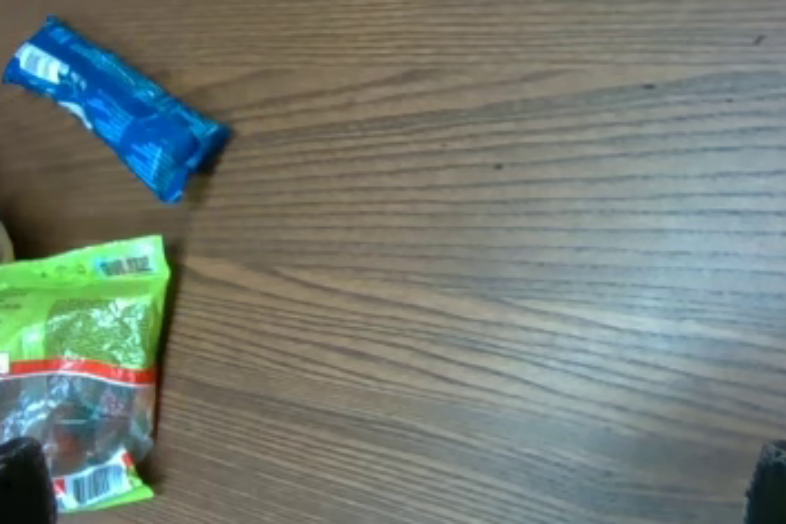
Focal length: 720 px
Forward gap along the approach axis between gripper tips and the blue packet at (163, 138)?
about 13.2 inches
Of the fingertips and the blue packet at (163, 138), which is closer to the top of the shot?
the blue packet at (163, 138)
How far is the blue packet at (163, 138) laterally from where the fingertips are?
left by 5.5 inches
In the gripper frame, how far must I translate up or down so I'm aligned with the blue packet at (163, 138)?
down by 2.6 inches
